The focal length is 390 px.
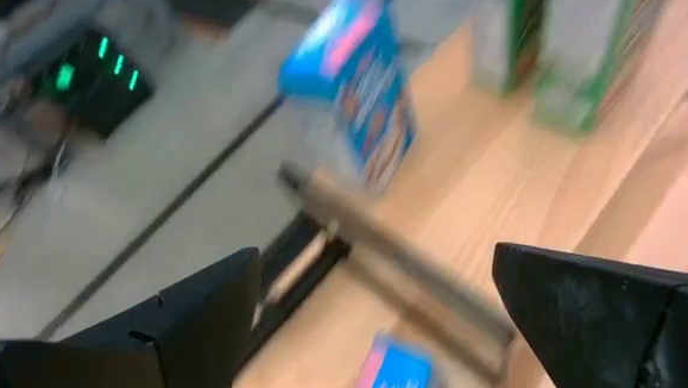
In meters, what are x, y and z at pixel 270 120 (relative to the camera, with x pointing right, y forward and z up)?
(-0.382, 1.994, 0.378)

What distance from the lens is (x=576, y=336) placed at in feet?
0.24

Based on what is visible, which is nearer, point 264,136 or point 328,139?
point 328,139

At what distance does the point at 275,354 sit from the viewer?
1.443 feet

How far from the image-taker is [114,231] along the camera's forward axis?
184.0 centimetres

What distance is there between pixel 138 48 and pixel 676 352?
2.90 metres

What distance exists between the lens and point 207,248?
1.61m

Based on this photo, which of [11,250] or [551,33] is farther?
[11,250]

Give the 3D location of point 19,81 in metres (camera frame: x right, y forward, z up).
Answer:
(-1.682, 1.959, 0.582)

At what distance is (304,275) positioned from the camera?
1.558ft

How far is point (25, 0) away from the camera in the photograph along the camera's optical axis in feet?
6.20

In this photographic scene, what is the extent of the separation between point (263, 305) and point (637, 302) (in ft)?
1.41

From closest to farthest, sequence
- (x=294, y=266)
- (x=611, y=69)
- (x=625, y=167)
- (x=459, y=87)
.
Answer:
(x=611, y=69)
(x=625, y=167)
(x=459, y=87)
(x=294, y=266)

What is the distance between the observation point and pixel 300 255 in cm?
49.5

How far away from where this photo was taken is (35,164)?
7.110 ft

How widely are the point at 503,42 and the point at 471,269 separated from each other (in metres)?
0.17

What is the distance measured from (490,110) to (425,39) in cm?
170.5

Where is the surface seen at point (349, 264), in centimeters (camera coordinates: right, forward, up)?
(0.7, 47.7, -8.8)

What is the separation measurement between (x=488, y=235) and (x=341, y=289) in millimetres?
238

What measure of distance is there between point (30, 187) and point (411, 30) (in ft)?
7.67

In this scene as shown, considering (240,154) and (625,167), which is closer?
(625,167)

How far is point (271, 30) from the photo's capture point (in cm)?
256.2

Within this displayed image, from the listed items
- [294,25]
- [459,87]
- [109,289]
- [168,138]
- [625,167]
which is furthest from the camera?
[294,25]
